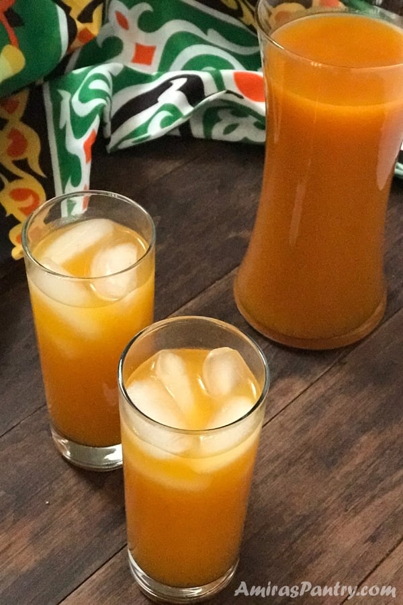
Is the surface at 242,179 farther from the camera than the tall drinking glass near 88,312, or is it the other way around? the surface at 242,179
How much is the distance from the glass rim near 207,320 to the ice cube near 78,239? ~3.3 inches
Answer this for the image: the glass rim near 207,320 closer to the camera than the surface at 193,150? Write 1 for yes and 0 for no. 1
Which is the closer of the two, the surface at 115,49 or the ice cube near 78,239? the ice cube near 78,239
